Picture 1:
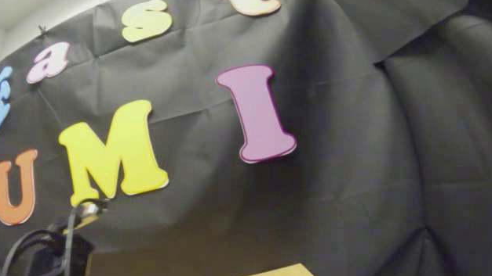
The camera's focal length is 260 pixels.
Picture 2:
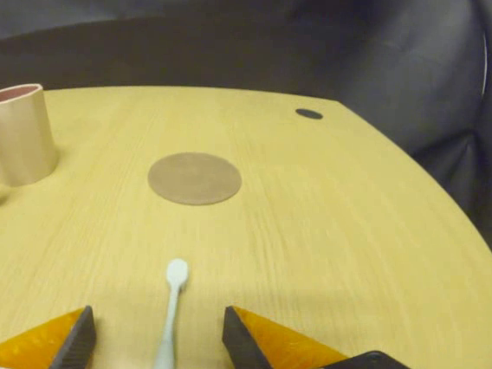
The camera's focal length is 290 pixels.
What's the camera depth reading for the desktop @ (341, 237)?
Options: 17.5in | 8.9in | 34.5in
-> 8.9in
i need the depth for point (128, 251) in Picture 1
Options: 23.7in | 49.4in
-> 23.7in
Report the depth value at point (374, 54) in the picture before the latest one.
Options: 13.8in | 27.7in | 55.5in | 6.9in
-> 27.7in
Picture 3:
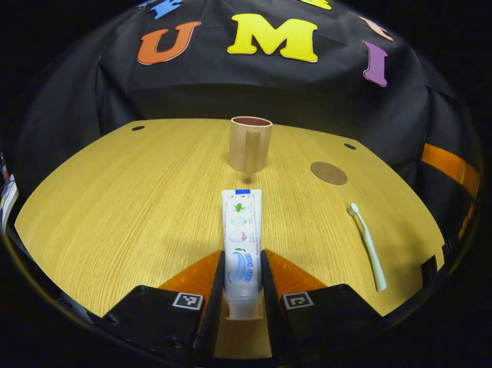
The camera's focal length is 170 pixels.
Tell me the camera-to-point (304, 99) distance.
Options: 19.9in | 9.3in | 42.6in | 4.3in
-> 19.9in
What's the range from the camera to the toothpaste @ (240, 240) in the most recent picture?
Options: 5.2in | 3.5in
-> 5.2in
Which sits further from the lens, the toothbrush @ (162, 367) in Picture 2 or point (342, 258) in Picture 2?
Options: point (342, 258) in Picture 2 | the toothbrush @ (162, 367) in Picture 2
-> point (342, 258) in Picture 2
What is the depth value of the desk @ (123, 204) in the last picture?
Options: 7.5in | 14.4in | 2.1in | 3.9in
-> 7.5in
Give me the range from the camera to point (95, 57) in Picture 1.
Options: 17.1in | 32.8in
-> 32.8in
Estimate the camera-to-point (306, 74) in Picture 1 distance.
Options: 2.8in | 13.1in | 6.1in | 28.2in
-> 28.2in
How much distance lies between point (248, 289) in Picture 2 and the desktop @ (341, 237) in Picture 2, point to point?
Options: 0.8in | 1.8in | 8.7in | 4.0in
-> 4.0in
